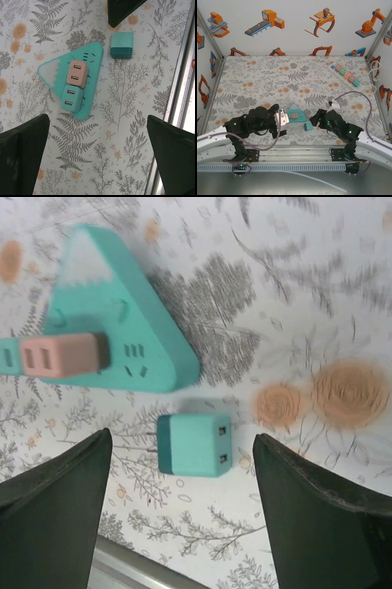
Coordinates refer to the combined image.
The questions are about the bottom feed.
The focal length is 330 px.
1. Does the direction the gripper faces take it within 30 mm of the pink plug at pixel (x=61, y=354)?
No
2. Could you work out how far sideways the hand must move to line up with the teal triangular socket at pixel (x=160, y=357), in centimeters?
1.5 cm to the left
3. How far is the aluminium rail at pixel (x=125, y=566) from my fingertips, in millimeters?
Approximately 189 mm
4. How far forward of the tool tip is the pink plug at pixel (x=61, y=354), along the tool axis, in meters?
Approximately 0.068 m
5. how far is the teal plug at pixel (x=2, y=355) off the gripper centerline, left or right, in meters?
0.126 m to the left
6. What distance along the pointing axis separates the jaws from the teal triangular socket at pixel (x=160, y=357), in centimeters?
Approximately 7.6 cm
